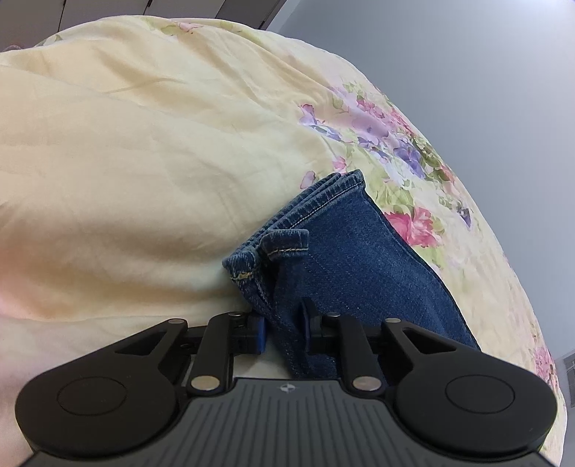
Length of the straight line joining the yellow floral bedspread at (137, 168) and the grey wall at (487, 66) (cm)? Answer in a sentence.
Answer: I'd say 200.8 cm.
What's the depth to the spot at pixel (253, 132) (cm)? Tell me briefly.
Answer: Approximately 20.1 cm.
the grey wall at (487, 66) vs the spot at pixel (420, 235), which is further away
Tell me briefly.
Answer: The grey wall at (487, 66), I'd say.
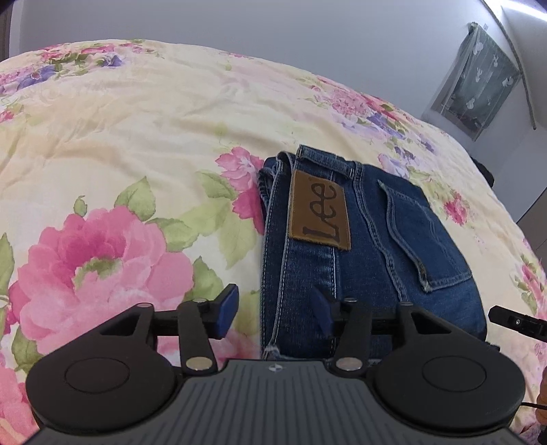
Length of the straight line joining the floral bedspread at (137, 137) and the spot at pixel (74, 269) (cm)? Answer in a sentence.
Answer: I'd say 16.5 cm.
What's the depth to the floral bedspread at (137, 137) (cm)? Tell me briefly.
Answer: Approximately 23.9 cm.
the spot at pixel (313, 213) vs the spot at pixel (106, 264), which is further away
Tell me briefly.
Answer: The spot at pixel (313, 213), I'd say.
